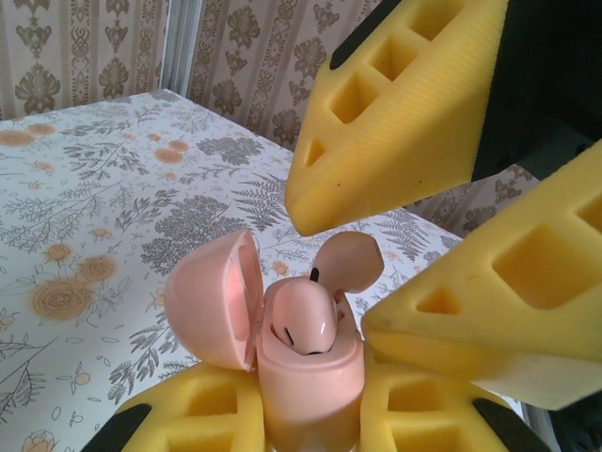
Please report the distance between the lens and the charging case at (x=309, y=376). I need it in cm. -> 6.0 cm
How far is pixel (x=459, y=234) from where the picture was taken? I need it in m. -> 0.721 m
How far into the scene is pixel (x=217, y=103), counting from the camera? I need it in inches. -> 30.2 in
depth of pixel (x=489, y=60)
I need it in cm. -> 8.1 cm
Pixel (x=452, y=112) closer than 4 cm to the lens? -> No
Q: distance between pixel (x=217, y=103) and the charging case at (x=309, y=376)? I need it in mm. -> 784 mm
